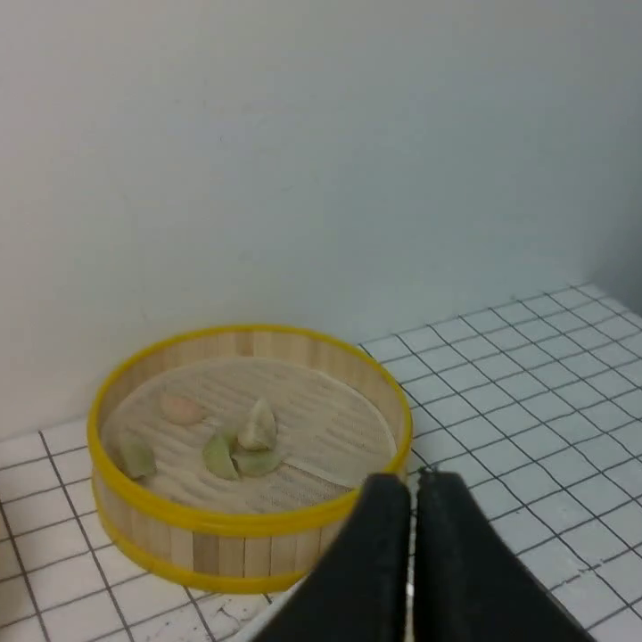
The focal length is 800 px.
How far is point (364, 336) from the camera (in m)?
0.869
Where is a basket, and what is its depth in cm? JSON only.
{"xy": [225, 543], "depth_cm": 55.0}
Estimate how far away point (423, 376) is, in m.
0.849
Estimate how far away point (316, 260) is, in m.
0.776
